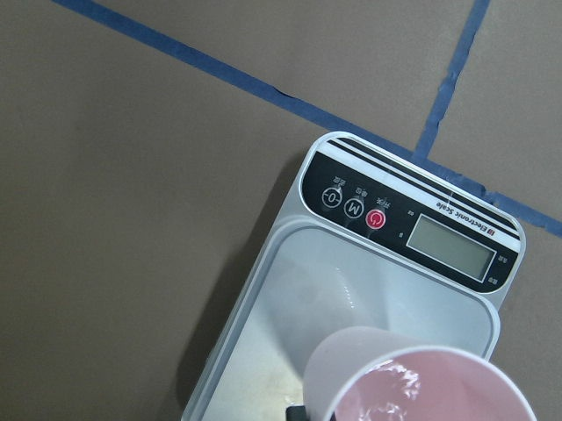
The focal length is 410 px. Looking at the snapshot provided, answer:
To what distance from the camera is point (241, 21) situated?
0.25 m

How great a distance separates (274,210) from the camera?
253 mm

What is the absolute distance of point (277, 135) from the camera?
0.826ft

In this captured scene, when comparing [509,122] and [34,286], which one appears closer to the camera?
[34,286]

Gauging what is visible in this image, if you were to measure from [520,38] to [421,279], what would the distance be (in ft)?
0.57

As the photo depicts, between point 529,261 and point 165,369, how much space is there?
0.24 meters

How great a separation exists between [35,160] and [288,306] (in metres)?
0.17

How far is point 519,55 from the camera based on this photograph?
0.878 feet

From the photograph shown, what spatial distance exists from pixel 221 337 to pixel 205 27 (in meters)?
0.18

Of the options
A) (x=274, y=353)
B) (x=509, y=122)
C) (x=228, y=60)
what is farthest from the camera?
(x=509, y=122)

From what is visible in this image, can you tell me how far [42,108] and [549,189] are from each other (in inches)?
12.73

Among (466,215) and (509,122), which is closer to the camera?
(466,215)

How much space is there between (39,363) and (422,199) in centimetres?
24.7

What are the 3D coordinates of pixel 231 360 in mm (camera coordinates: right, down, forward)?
(-28, 81, 225)

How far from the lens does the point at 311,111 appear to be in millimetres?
254

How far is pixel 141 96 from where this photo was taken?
24.3 cm

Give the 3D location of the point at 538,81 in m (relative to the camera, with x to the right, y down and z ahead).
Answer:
(0.171, -0.088, 0.270)

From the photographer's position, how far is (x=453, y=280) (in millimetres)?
246

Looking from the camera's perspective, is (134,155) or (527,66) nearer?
(134,155)

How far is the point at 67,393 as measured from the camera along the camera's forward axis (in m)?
0.24

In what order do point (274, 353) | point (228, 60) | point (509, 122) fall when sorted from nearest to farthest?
point (274, 353) → point (228, 60) → point (509, 122)

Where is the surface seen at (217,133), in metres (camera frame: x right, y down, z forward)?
(-0.039, -0.048, 0.248)

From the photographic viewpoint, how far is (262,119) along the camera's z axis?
0.25 meters
